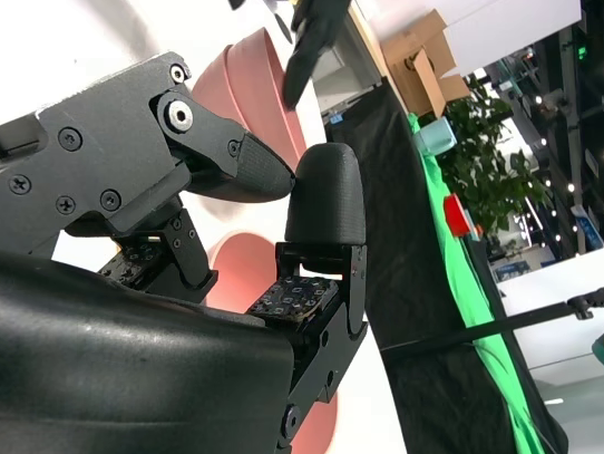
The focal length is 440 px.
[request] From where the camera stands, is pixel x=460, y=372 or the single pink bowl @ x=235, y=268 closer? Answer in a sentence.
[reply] Measured from the camera, the closer of pixel x=460, y=372 and the single pink bowl @ x=235, y=268 is the single pink bowl @ x=235, y=268.
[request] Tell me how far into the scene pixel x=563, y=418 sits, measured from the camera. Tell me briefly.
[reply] In camera coordinates, pixel x=563, y=418 has a depth of 1.5 meters.
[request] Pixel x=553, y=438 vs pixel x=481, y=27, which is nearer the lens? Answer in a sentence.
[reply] Of pixel x=553, y=438 and pixel x=481, y=27, the lower depth value goes to pixel x=553, y=438.
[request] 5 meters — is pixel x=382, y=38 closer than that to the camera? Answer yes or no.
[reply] Yes
